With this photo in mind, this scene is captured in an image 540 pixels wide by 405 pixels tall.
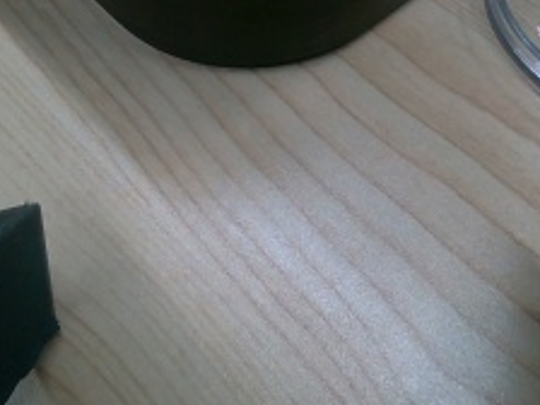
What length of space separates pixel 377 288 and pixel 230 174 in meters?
0.04

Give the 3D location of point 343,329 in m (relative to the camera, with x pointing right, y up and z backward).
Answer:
(0.013, -0.023, -0.096)

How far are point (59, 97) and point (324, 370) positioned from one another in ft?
0.27

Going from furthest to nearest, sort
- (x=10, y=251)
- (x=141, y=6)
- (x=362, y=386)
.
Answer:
(x=141, y=6)
(x=362, y=386)
(x=10, y=251)

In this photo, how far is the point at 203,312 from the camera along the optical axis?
97mm

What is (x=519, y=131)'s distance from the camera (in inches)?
4.50

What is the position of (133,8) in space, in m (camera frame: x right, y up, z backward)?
(-0.030, 0.043, -0.114)

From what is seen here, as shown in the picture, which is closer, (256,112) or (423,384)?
(423,384)

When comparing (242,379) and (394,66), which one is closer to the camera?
(242,379)

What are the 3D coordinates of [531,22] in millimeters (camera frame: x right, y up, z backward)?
(64, 44, -127)

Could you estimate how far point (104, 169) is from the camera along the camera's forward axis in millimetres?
109

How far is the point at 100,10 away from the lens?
0.13 meters

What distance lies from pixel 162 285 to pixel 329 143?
0.04 m

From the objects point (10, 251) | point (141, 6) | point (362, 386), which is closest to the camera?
point (10, 251)

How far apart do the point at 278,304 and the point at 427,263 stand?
0.03 m

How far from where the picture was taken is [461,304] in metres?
0.10

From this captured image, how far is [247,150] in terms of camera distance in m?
0.11

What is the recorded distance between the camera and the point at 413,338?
9.5 cm

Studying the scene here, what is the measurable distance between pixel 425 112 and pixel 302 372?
62 mm

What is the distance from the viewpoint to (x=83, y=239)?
0.10m

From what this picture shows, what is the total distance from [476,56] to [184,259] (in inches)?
3.22

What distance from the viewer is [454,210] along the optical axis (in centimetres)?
10.6

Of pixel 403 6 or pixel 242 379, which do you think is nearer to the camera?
pixel 242 379
